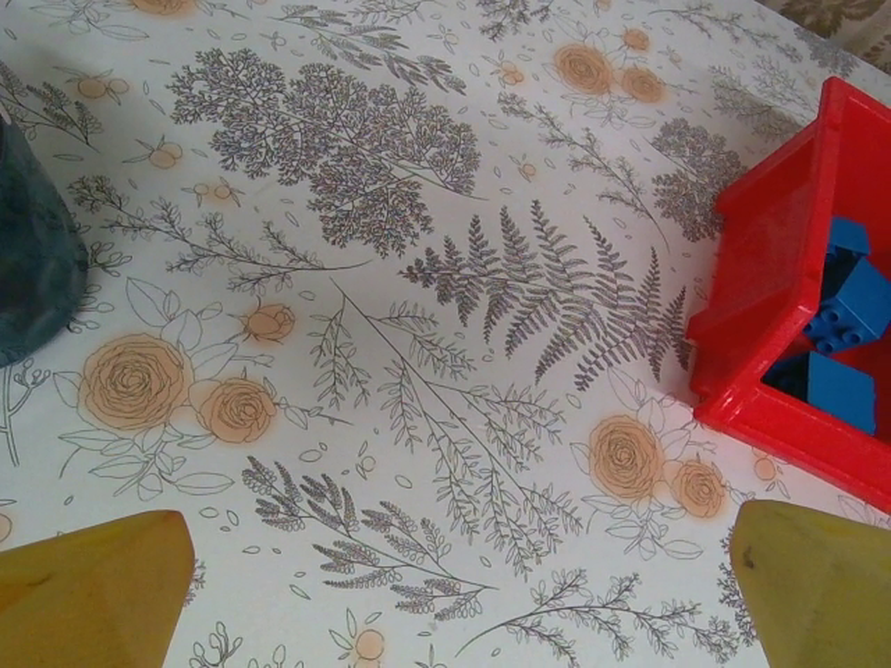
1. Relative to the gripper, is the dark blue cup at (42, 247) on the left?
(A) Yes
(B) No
A
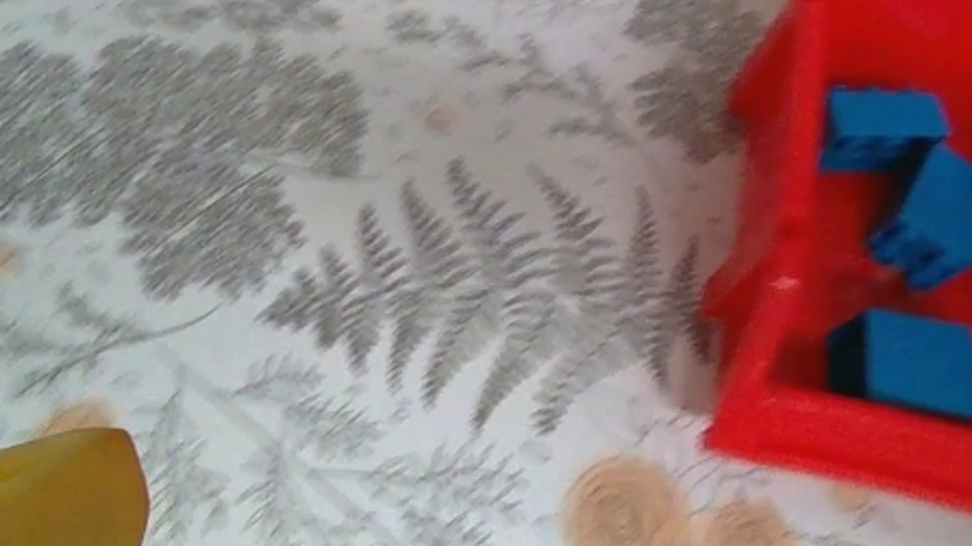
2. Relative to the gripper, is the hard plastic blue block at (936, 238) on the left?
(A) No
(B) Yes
A
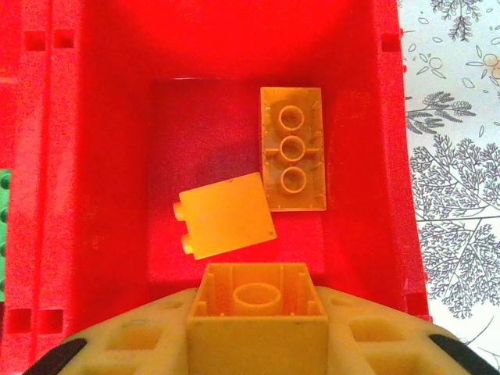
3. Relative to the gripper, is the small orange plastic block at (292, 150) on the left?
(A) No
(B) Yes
A
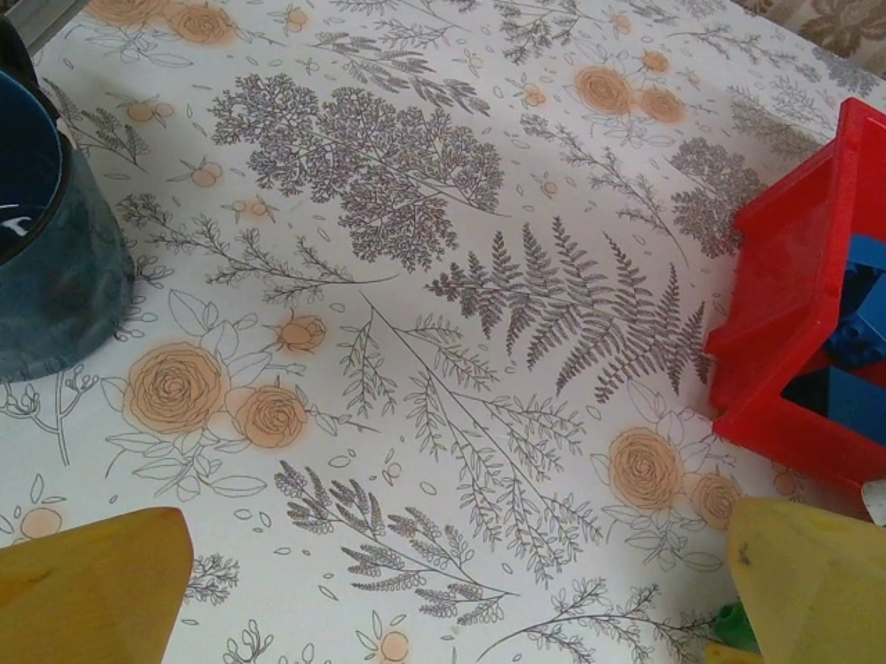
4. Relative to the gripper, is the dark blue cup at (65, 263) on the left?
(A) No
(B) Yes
B
